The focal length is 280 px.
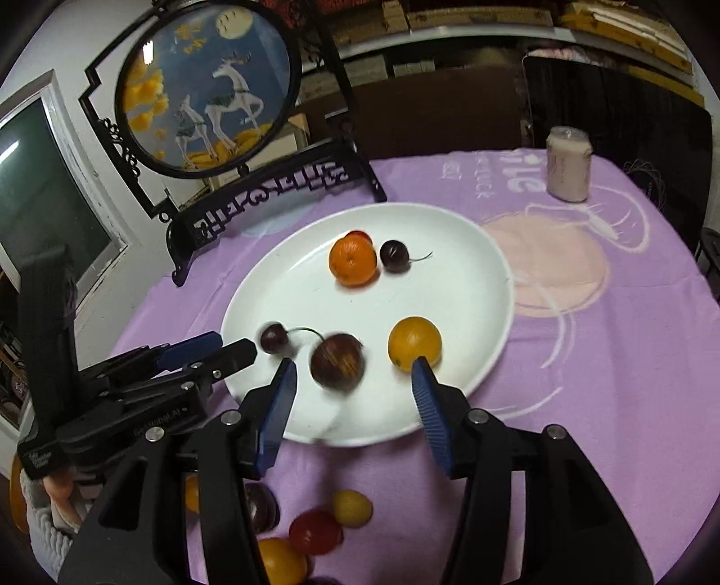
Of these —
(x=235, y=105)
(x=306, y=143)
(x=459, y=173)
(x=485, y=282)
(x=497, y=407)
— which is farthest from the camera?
(x=306, y=143)

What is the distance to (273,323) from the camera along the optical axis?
0.720 ft

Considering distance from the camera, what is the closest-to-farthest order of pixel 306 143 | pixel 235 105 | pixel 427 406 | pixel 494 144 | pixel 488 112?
pixel 427 406 → pixel 235 105 → pixel 488 112 → pixel 494 144 → pixel 306 143

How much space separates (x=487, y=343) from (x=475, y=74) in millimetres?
972

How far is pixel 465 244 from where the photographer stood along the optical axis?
0.240m

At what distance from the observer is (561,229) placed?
0.240 m

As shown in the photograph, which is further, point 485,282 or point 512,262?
point 512,262

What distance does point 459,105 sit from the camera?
2.499 feet

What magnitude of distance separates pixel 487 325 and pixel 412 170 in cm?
34.2

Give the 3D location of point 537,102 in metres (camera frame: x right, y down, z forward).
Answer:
(0.588, -0.617, 0.589)

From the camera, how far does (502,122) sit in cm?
74.2

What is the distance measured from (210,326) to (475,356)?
29.2 centimetres

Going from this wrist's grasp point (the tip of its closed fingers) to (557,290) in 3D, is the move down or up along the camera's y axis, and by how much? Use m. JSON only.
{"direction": "up", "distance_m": 0.039}

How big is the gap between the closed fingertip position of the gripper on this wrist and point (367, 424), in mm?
57

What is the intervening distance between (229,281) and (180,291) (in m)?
0.125

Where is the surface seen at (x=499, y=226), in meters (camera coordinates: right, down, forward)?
(0.160, -0.075, 0.274)

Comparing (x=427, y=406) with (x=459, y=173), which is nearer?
(x=427, y=406)

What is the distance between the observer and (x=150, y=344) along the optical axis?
326 millimetres

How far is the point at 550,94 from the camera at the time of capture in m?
0.546

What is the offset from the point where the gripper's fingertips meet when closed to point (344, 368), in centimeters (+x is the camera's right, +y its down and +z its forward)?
(-0.9, 1.2, 4.3)

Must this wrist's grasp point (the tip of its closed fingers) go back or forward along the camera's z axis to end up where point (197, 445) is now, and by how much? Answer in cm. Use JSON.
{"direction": "back", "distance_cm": 6.4}

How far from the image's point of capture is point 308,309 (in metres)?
0.265

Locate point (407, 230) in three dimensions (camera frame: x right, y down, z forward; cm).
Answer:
(5.4, -6.8, 28.7)

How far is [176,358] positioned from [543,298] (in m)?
0.298

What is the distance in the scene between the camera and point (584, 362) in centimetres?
14.6

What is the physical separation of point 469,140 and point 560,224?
78.4cm
